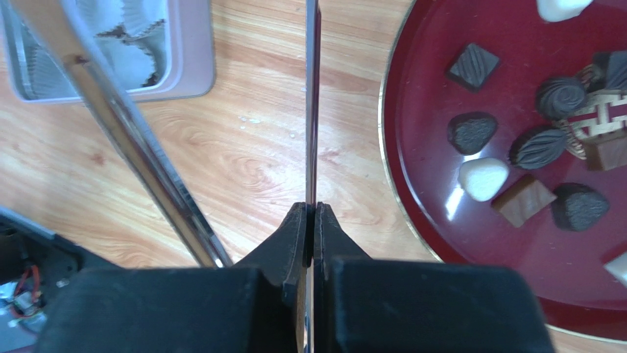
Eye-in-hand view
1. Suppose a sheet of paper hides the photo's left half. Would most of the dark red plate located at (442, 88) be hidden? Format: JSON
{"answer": "no"}
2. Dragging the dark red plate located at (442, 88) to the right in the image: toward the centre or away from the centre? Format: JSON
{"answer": "away from the centre"}
